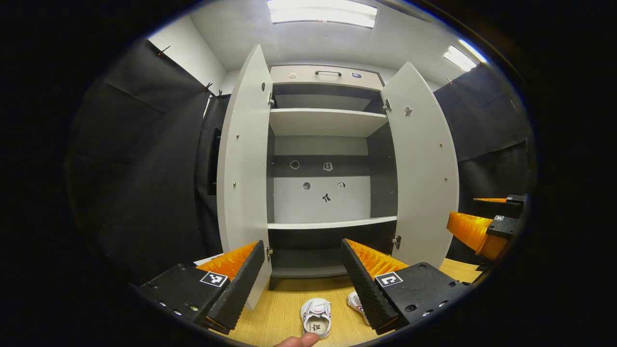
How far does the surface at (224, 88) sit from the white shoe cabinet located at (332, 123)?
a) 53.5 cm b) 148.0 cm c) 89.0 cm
b
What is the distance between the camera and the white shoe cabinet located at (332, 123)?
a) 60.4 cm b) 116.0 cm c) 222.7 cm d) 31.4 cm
a
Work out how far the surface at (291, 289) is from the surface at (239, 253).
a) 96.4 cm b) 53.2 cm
b
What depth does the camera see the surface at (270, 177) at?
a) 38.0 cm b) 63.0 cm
b
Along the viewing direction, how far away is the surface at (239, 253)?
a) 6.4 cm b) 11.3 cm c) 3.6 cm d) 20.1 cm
b
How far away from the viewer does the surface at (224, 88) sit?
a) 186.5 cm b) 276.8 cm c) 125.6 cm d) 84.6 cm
c
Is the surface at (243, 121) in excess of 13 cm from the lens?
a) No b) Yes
b
